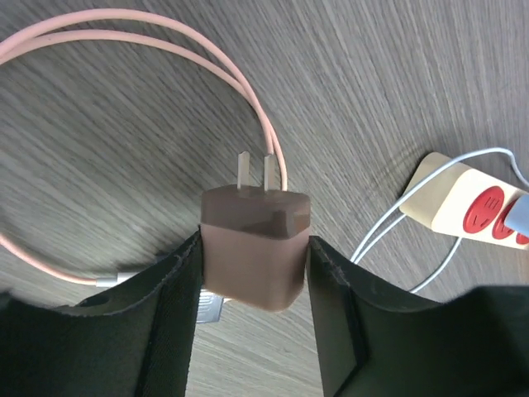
If this photo were flipped left to right, would the beige power strip appear to the right or left of the plug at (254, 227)?
left
In a camera frame with z pointing forward, is the z-offset from the beige power strip to the plug positive or negative?
negative
If sunlight bounced off a mirror at the plug and landed on the beige power strip, which way in the frame would the reflected light travel, right or left?
right
Suppose someone insists the beige power strip is not farther from the camera than the plug. Are they wrong or right?
wrong
